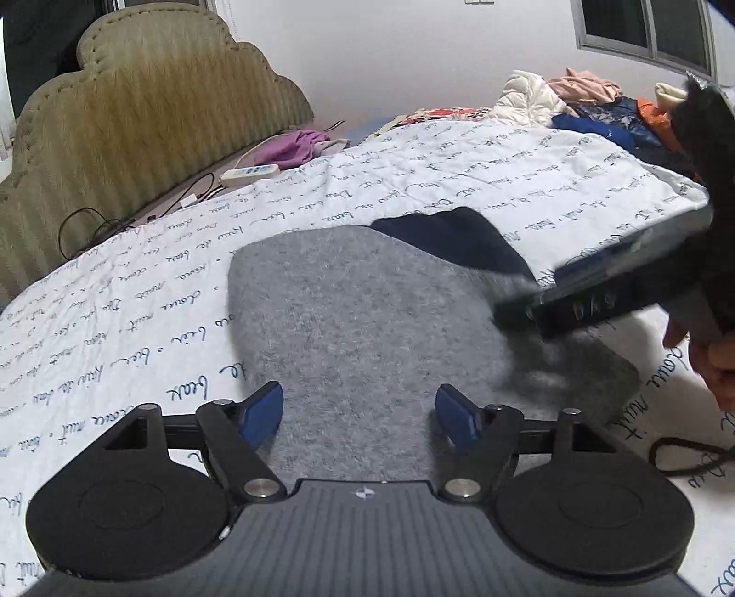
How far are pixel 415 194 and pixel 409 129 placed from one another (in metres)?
0.399

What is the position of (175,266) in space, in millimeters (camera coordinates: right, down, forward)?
(-249, -55, 406)

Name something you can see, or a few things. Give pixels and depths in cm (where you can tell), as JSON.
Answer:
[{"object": "white script-printed bedcover", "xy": [414, 184], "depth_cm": 48.4}, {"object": "olive headboard", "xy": [138, 115], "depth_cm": 83.0}, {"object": "purple cloth", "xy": [299, 147], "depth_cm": 90.9}, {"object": "remote", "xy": [251, 175]}]

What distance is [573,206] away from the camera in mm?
362

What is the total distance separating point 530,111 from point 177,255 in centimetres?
82.3

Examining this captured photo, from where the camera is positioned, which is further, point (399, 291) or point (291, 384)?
point (399, 291)

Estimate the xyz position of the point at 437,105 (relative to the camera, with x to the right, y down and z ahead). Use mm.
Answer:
(432, -1172, 1707)

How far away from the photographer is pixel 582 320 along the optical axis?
0.139 m

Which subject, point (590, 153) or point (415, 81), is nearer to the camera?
point (590, 153)

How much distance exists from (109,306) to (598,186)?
2.286 feet

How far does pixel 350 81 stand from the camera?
1.765 m

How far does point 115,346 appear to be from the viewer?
28.4 centimetres

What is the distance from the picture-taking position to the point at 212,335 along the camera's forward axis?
0.897 feet

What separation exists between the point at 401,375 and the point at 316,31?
7.404ft

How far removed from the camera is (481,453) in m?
0.073

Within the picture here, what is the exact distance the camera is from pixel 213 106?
45.64 inches

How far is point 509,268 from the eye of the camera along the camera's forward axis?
22.7 cm

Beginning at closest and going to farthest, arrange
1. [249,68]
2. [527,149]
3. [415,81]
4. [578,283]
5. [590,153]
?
[578,283]
[590,153]
[527,149]
[249,68]
[415,81]
